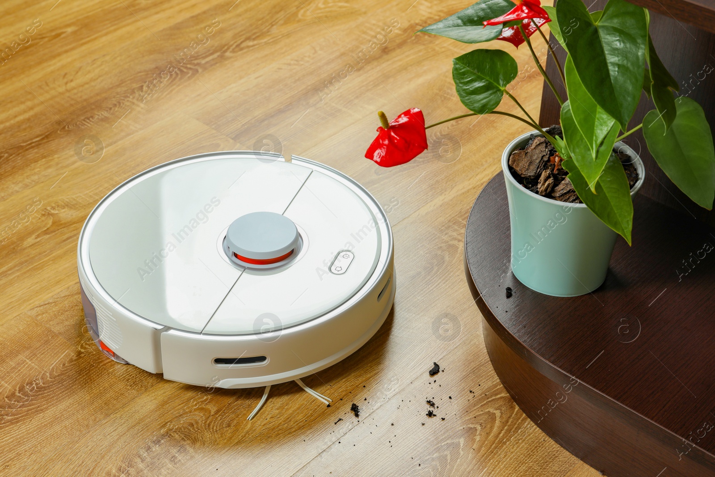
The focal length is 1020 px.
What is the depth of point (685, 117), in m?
0.93
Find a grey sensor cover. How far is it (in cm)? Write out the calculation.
Position in the image: (262, 235)
Edge pixels: (226, 237), (298, 234)
Apparent size = sqrt((298 - 226)^2 + (237 - 234)^2) = 72 px
Real size: about 8.5 cm
Distance = focal length * real size / apparent size = 1020 * 8.5 / 72 = 120.4 cm
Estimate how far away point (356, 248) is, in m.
1.22
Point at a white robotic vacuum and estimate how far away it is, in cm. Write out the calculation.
Position in the image: (236, 269)
Edge pixels: (79, 276), (393, 261)
Apparent size = sqrt((393 - 79)^2 + (276 - 261)^2) = 314 px
Real size: about 36.5 cm
Distance = focal length * real size / apparent size = 1020 * 36.5 / 314 = 118.6 cm
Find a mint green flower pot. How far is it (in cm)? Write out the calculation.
Position in the image: (558, 237)
Edge pixels: (517, 138), (582, 294)
Apparent size = sqrt((582 - 517)^2 + (294 - 138)^2) = 169 px
Real size: about 17.4 cm
Distance = focal length * real size / apparent size = 1020 * 17.4 / 169 = 105.0 cm
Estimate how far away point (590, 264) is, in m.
1.06
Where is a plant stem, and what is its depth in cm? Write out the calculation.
Position in the image: (500, 114)
Edge pixels: (425, 126), (555, 139)
Apparent size = sqrt((555 - 425)^2 + (139 - 126)^2) = 131 px
Real size: about 12.6 cm
Distance = focal length * real size / apparent size = 1020 * 12.6 / 131 = 98.1 cm
